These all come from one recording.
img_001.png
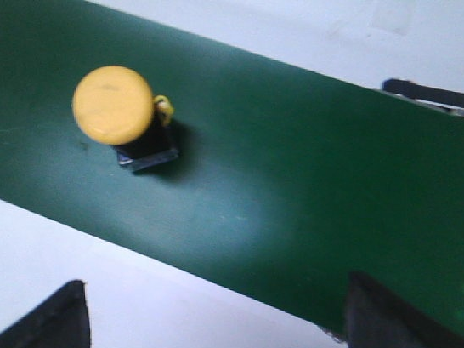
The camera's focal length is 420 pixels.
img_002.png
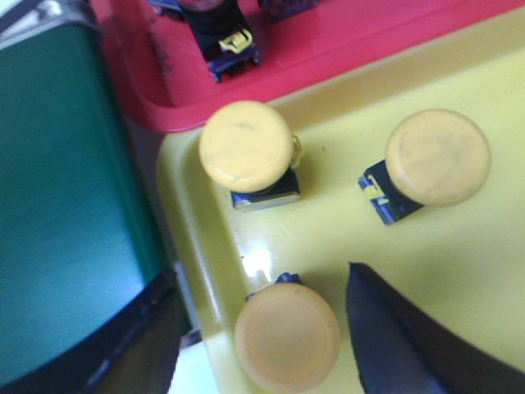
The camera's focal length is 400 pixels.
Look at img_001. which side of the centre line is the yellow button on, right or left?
left

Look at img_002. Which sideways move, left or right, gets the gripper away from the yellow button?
left

